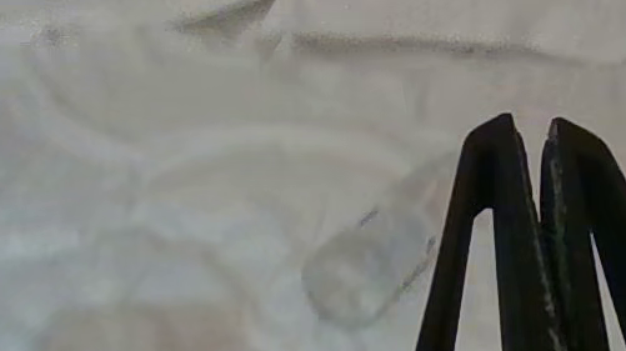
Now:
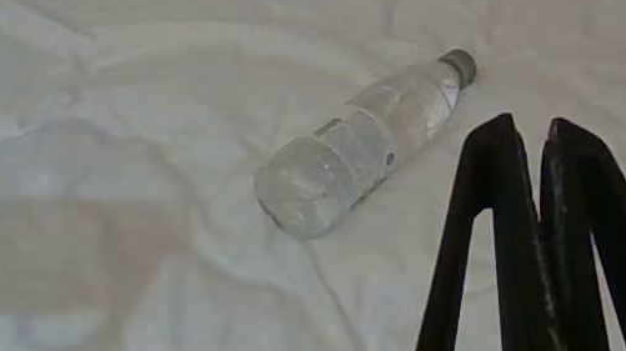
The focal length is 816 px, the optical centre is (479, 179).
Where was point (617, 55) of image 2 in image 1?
out of view
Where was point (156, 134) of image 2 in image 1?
[207, 235]
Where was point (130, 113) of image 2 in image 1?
[181, 216]
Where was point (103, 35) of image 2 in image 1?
[153, 144]
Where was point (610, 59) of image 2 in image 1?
out of view
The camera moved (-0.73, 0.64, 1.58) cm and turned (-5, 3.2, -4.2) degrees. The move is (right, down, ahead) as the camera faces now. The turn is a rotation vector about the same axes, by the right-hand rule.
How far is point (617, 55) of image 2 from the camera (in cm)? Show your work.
Same point in image 1: out of view, so can't triangulate
Depth by eye ≈ 73.2 cm
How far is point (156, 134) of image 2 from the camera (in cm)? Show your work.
Same point in image 1: (207, 235)
Lens distortion: small
Without the rotation = (207, 235) rotated by (5, -3.2, 4.2) degrees = (155, 142)
Shift in y = 142 - 134 = 8 px, too small to triangulate
Depth by eye ≈ 64.3 cm
